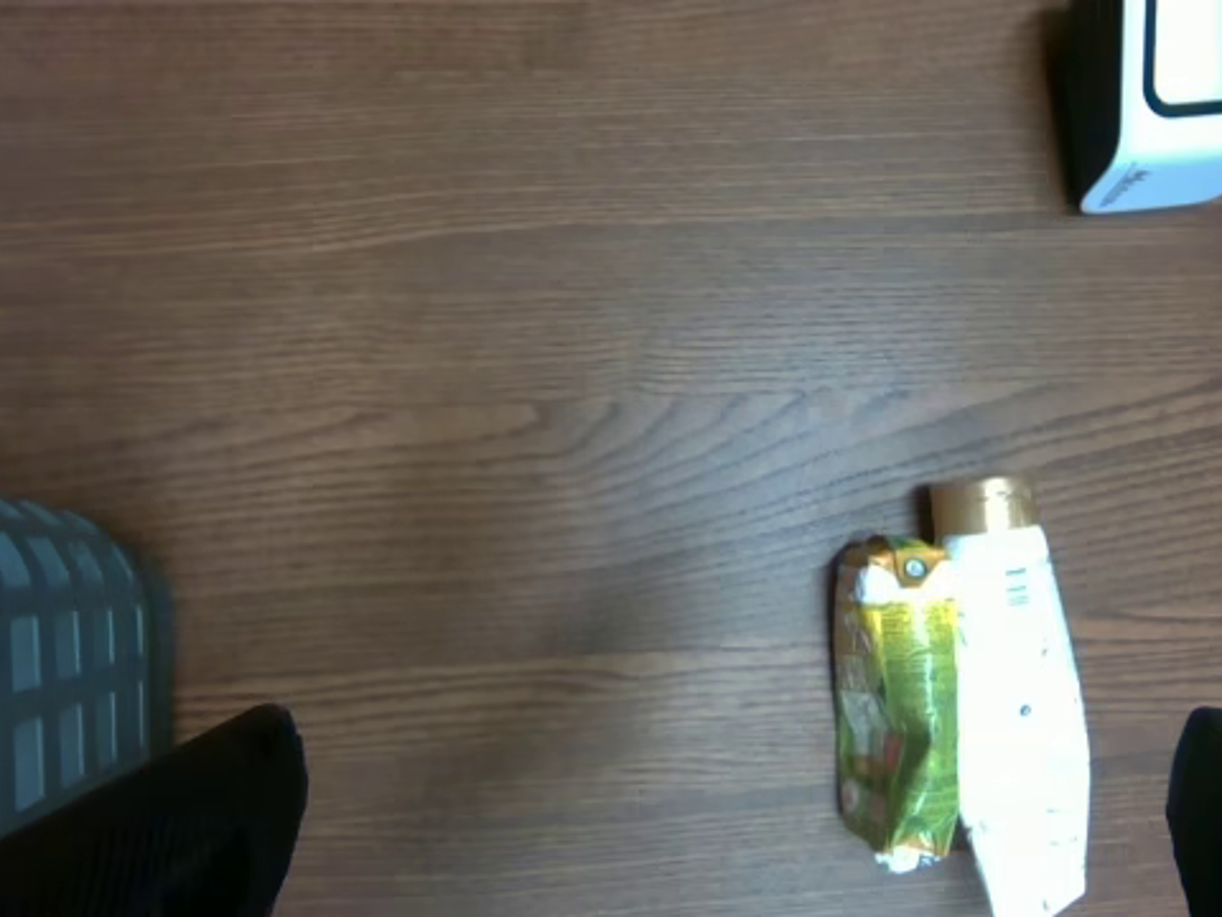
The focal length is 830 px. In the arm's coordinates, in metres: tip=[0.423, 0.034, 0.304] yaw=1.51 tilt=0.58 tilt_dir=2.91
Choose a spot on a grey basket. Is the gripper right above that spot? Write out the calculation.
Grey basket: pixel (39, 610)
Where the gripper would land: (650, 601)
Gap right in the picture ≈ -0.212 m
Gap up in the picture ≈ 0.000 m
Picture right, in the arm's axes = (cos(yaw), sin(yaw)) = (cos(1.51), sin(1.51)) = (0.061, 0.998)
Picture up, in the arm's axes = (-sin(yaw), cos(yaw)) = (-0.998, 0.061)
Move = gap right × picture right + gap up × picture up = -0.212 × (0.061, 0.998) + 0.000 × (-0.998, 0.061) = (-0.013, -0.212) m
New position = tip + move = (0.423, 0.034) + (-0.013, -0.212) = (0.410, -0.178) m
Distance to move = √((-0.013)² + (-0.212)²) = 0.212 m
Lined up (within 0.02 m)? 0.212 ≥ 0.02, so no
